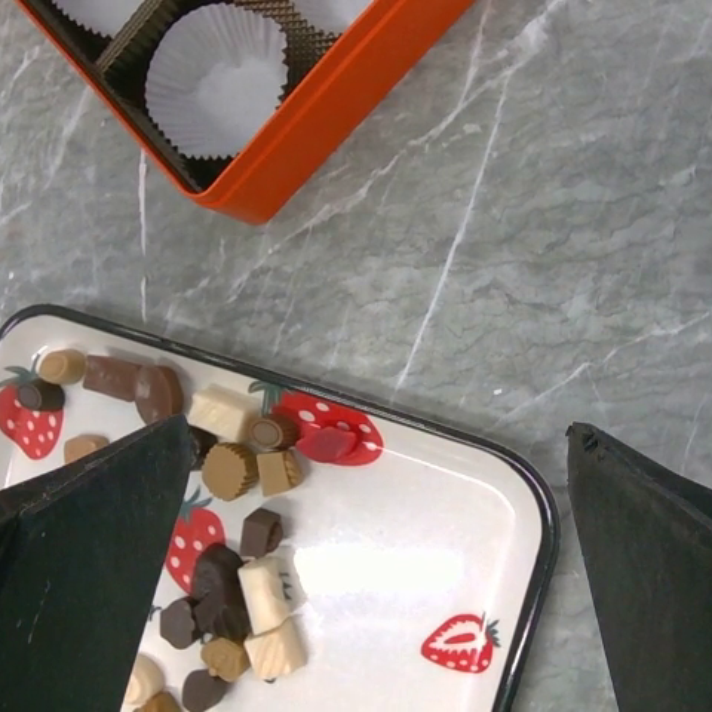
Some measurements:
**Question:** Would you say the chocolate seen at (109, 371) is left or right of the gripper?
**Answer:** left

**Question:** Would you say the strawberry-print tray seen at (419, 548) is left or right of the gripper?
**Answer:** right

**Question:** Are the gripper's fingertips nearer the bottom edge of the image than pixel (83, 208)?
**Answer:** yes

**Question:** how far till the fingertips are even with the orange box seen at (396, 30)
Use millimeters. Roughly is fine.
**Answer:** 232

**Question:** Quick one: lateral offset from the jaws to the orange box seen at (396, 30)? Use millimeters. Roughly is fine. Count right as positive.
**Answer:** 4

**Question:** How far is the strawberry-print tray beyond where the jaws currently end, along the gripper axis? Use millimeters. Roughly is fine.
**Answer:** 58

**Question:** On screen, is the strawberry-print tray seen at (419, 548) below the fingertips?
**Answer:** yes

